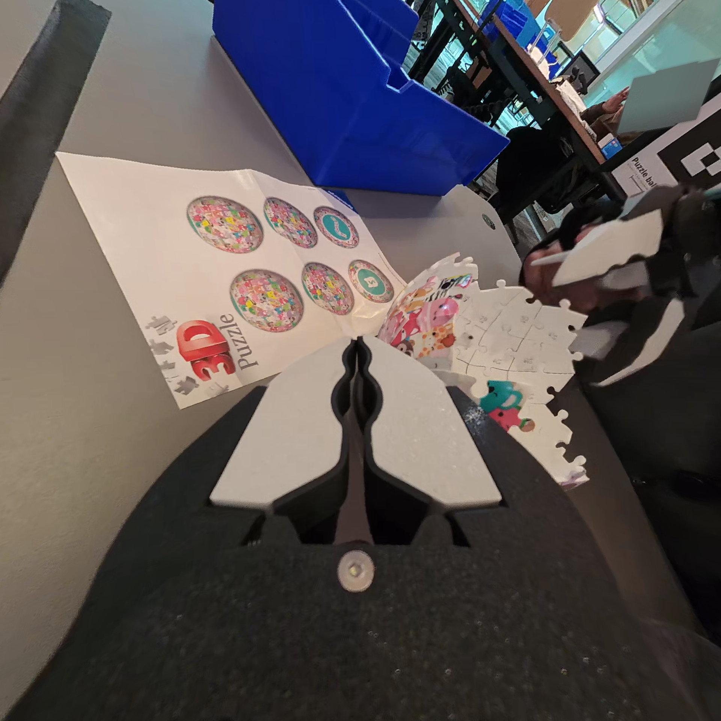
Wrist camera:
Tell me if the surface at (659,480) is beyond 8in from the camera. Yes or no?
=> yes
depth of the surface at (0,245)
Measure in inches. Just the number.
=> 4.9
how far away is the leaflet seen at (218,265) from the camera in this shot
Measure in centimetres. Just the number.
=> 17.9
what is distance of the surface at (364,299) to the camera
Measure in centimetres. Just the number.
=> 24.2
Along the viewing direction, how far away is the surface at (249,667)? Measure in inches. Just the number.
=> 1.6
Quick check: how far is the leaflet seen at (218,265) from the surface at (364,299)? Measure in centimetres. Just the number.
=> 10.8
